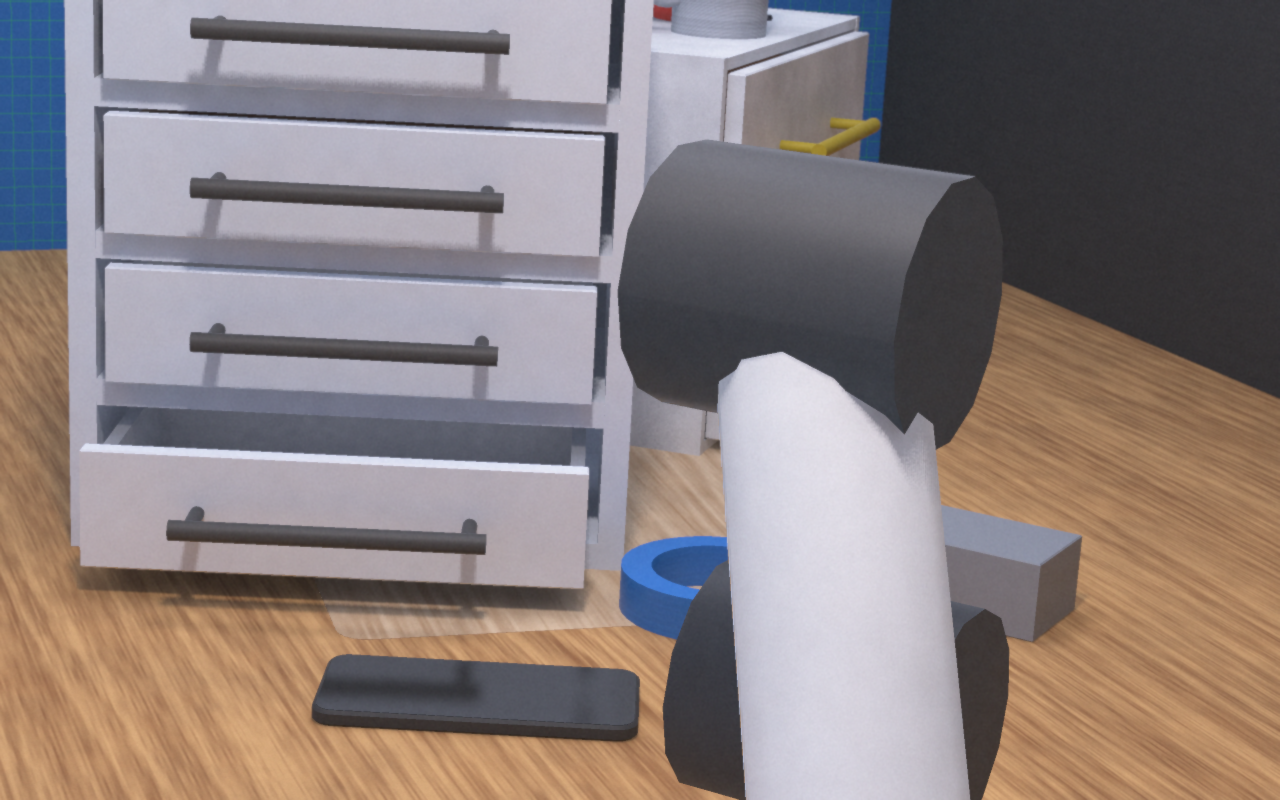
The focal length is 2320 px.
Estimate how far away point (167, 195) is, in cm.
125.9
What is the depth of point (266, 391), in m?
1.301
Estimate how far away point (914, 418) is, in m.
0.732
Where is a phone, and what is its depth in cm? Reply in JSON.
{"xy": [478, 698], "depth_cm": 111.9}
